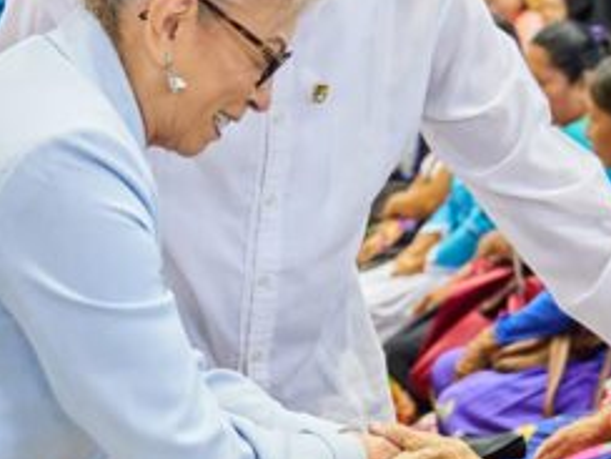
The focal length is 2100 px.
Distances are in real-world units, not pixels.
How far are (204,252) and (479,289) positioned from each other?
124 inches

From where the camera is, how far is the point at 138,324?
1618 mm

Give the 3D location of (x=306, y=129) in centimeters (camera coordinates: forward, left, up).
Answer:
(233, 0, 11)

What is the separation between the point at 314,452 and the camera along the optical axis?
5.81 ft

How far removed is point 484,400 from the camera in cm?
465

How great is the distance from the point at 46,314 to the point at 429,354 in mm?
3853

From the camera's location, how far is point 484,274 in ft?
17.9

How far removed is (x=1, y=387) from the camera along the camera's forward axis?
1655mm

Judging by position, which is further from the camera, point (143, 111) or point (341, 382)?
point (341, 382)

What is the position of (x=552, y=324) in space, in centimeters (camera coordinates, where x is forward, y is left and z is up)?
(463, -55, -21)

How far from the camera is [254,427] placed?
1738 millimetres

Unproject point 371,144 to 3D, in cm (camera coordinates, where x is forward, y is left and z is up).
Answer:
(241, -8, 10)

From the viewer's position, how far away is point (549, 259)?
2.59 metres

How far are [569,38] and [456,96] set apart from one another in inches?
124

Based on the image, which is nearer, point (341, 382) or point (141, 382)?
point (141, 382)

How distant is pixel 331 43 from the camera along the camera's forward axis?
2.35m

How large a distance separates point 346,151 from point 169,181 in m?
0.21

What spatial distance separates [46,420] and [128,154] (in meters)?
0.22

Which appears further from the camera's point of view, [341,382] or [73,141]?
[341,382]

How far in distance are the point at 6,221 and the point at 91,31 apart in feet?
0.72

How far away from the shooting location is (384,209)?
24.9 ft
